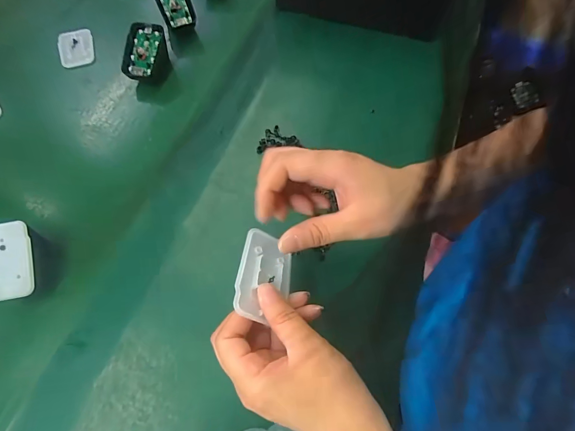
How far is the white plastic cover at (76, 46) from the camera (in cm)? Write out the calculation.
Endpoints: (72, 30), (80, 67)
True size ≈ 5.1 cm
Size in the image = sqrt((80 - 72)^2 + (67 - 30)^2) = 38 px
Focal length ≈ 320 px
Distance from the camera = focal length * true size / size in the image = 320 * 5.1 / 38 = 42.9 cm
